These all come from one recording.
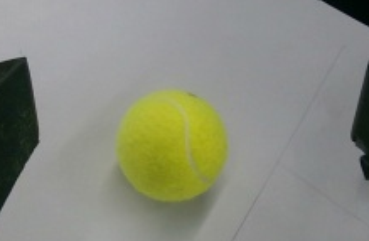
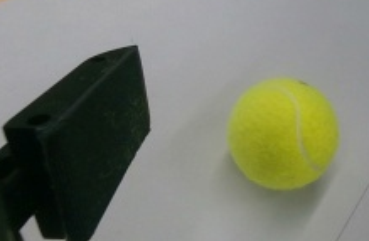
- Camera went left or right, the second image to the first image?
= right
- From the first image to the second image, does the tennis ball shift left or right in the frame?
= right
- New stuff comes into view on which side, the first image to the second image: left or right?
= left
